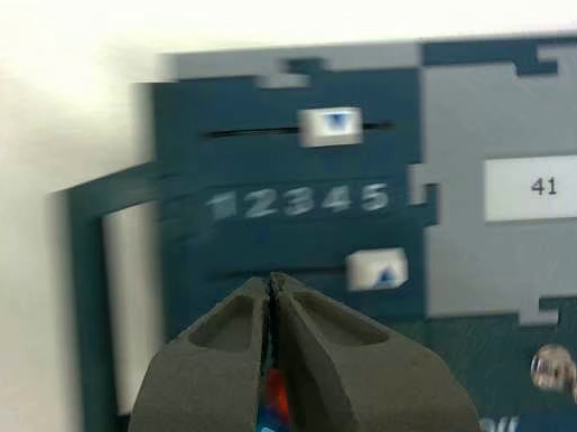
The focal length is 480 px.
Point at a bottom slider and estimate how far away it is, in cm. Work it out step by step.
Location: (379, 269)
Opposite edges: (345, 271), (409, 267)
Size in pixels = sqrt((409 - 345)^2 + (271 - 267)^2) = 64 px
Actual size: about 2.6 cm
Depth = focal length * actual size / size in pixels = 480 * 2.6 / 64 = 19.5 cm
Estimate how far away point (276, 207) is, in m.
0.191
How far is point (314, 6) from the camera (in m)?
0.268
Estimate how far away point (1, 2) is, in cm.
27.1
